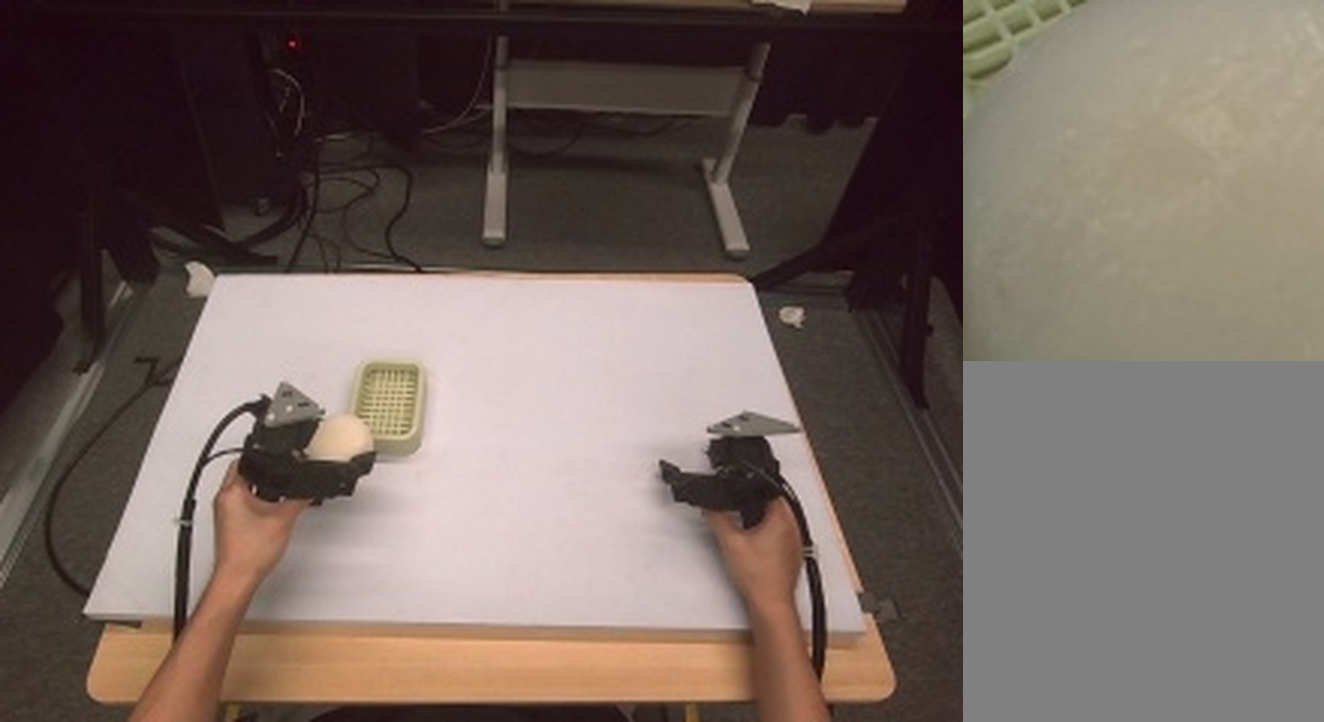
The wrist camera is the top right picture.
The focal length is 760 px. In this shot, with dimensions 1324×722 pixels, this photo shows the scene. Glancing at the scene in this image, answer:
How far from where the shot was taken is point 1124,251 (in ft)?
0.218

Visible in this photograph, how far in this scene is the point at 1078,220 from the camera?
0.068 meters

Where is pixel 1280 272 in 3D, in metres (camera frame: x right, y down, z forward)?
(0.012, 0.008, 0.065)

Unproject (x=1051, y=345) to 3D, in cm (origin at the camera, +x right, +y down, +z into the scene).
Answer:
(-0.8, 1.4, 6.5)

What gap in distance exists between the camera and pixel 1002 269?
2.69 inches

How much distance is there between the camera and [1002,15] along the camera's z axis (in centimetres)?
19.4

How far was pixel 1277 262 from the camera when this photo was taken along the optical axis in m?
0.065

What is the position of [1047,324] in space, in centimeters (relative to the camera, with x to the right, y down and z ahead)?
(-0.8, 1.2, 6.6)

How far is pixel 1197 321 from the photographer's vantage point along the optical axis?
64 millimetres

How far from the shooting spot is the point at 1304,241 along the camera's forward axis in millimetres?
66

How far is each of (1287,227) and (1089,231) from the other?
0.017 metres

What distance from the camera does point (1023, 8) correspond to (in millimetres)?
195

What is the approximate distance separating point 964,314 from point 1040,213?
0.011 meters

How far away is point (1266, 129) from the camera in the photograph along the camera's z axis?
0.069m

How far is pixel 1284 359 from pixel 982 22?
15.0cm

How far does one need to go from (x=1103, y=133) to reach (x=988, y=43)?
0.130 meters

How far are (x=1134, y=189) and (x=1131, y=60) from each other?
14mm
